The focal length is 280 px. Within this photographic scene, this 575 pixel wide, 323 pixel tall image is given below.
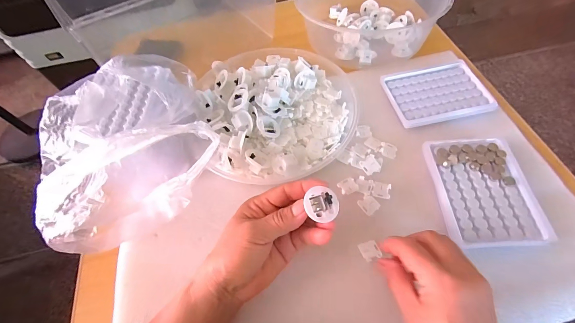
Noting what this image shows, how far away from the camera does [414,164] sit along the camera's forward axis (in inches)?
13.53

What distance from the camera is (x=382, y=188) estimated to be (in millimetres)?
334

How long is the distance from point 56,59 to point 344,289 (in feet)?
4.528

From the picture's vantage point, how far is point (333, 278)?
0.295 metres

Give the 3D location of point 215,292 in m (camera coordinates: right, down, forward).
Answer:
(-0.062, 0.113, 0.242)

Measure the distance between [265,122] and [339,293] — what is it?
21.5cm

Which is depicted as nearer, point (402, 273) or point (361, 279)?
point (402, 273)

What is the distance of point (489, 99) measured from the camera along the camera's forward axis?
37.5cm

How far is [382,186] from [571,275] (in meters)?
0.197

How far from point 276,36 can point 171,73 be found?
234 mm

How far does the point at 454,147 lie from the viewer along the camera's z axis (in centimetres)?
33.5

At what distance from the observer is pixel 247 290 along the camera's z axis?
257mm

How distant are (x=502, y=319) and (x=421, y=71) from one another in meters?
0.325

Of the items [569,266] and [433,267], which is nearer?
[433,267]

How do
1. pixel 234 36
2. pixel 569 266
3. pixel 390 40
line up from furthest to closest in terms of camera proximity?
pixel 234 36, pixel 390 40, pixel 569 266

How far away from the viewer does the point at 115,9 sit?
31.7 centimetres

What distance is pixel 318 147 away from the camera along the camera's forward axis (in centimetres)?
35.0

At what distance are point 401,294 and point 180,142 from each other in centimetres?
25.5

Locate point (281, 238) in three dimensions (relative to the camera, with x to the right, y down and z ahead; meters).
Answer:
(-0.005, 0.076, 0.275)

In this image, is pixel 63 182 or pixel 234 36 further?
pixel 234 36

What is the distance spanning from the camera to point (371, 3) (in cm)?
51.4

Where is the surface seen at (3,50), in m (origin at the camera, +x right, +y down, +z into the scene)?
(-1.723, -0.674, 1.724)

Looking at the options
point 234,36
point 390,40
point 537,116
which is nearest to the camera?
point 390,40
